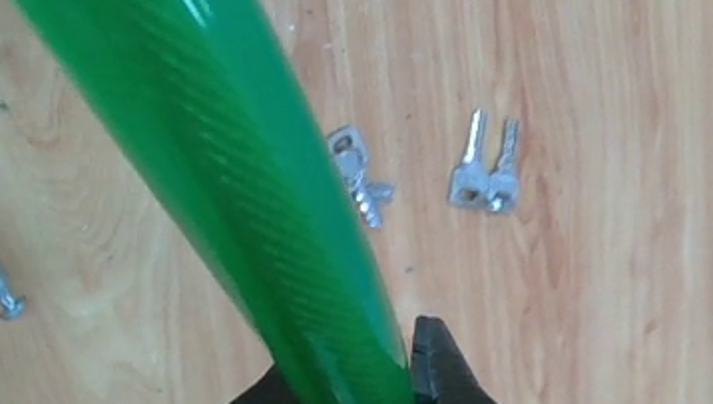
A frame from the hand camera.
i need the depth for the spot at (564, 207)
A rough figure will do. Reply in plain English. 16 inches or so.
distance camera the spot at (590, 307)
A rough figure will do. Reply in plain English. Somewhere near 16 inches.
In three-dimensional space, how far apart are the spot at (28, 329) and the spot at (421, 233)? A rough figure will do. Reply in plain English. roughly 6 inches
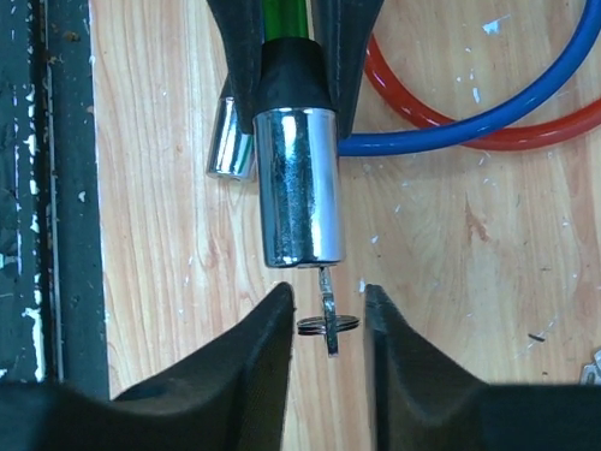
i need the depth for the spot at (70, 250)
A rough figure will do. Reply in plain English. 11 inches or so.
distance camera the spot at (93, 303)
A rough figure will do. Reply in plain English. Somewhere near 11 inches.
In three-dimensional space, how far apart are the spot at (440, 111) and the spot at (70, 250)? A rough figure will do. Reply in plain English. roughly 9 inches
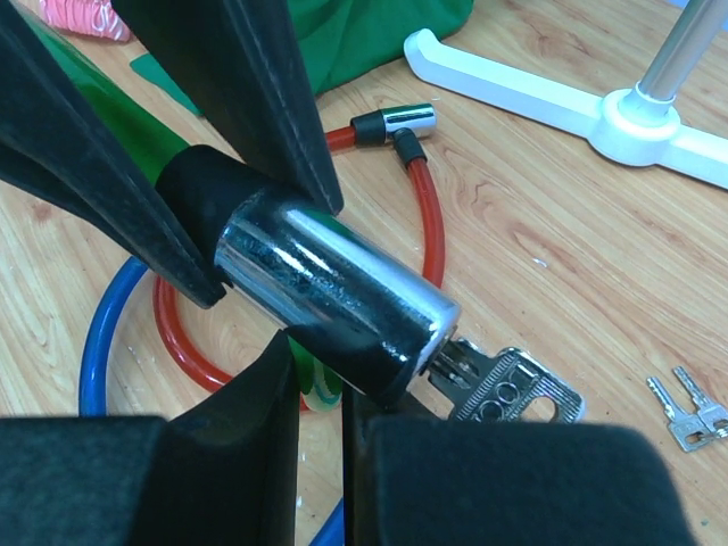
i need the depth for the spot at (215, 87)
A rough figure will do. Reply in plain English. 3 inches or so.
distance camera the spot at (576, 264)
A rough figure will do. Reply in plain English. Somewhere near 13 inches.
In three-dimensional space, how far apart are the spot at (509, 61) and the spot at (270, 336)? A rough figure will do. Reply in plain English. roughly 13 inches
